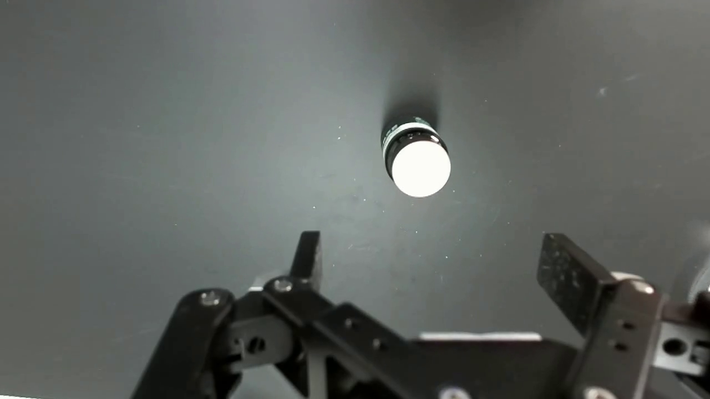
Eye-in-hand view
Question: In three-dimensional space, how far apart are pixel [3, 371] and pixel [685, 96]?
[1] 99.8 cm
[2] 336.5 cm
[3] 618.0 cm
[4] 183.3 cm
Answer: 1

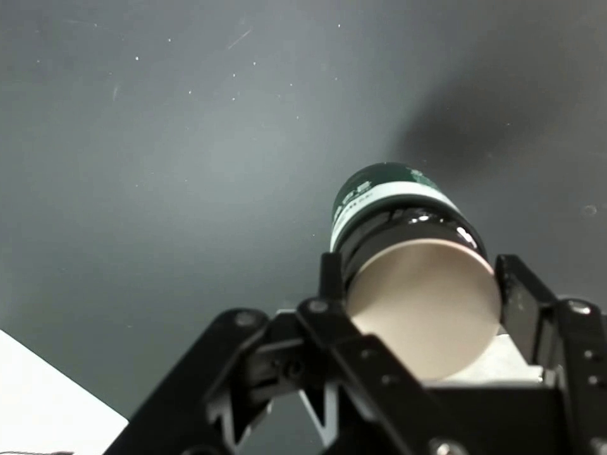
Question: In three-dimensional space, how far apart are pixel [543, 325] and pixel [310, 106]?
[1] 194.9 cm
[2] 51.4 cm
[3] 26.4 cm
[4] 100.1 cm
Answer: 3

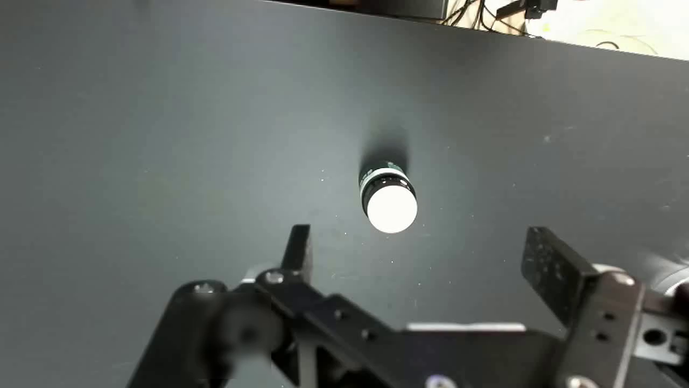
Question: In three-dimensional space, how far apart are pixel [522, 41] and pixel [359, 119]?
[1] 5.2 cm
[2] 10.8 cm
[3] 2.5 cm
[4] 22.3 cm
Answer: 4

